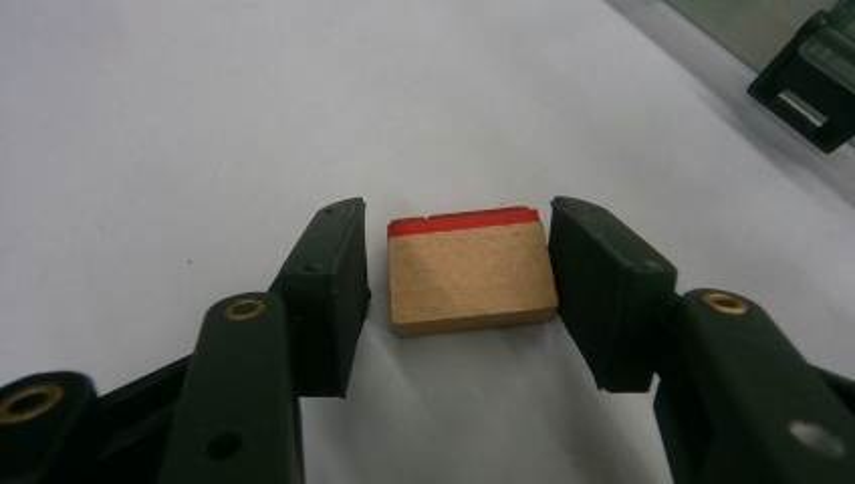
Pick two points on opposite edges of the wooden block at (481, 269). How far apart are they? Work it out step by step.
Real span ≈ 3.2 cm
Edge pixels: (389, 279), (550, 263)
Span in the image = √((550 - 389)² + (279 - 263)²) = 162 px
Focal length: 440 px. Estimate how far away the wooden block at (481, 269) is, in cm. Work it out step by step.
Distance = focal length × real span / span in the image = 440 × 3.2 / 162 = 8.7 cm
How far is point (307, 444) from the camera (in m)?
0.097
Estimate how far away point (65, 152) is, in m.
0.132
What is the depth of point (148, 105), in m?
0.137
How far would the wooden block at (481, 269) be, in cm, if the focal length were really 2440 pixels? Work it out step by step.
Distance = focal length × real span / span in the image = 2440 × 3.2 / 162 = 48.2 cm
